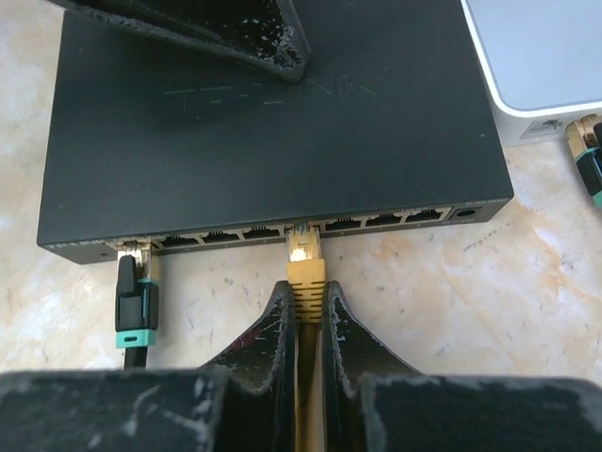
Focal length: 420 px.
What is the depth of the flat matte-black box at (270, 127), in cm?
14.8
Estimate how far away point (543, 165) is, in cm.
16.8
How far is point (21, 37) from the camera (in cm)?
19.2
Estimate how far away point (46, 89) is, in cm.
18.3
